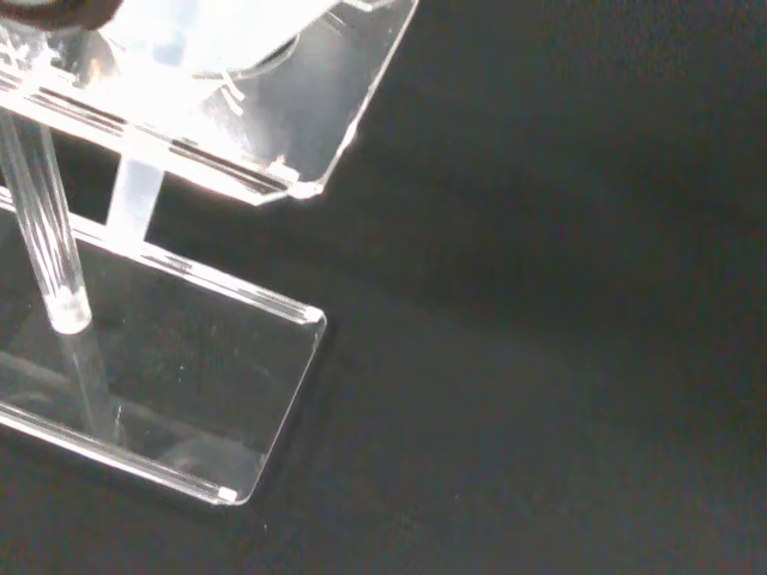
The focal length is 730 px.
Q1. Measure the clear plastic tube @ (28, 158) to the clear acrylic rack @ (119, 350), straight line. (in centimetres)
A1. 10.8

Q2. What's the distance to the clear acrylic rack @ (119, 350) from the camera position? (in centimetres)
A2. 31.2

